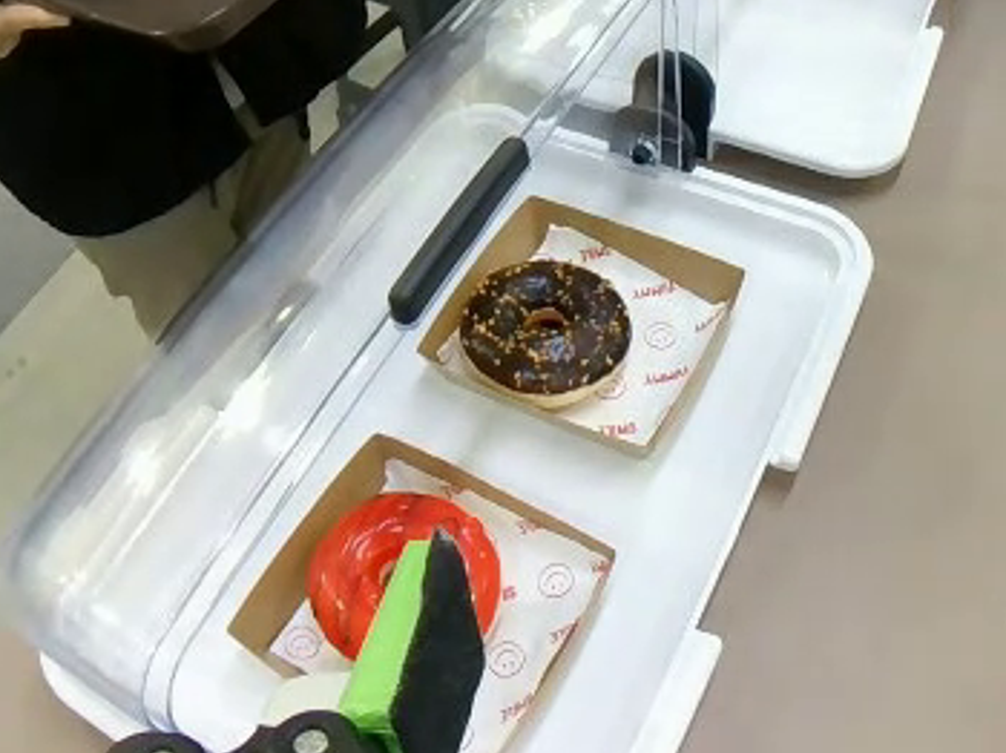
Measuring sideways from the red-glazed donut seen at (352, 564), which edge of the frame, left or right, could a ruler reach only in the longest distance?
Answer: right
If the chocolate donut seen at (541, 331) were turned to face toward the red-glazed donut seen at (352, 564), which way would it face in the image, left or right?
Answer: left
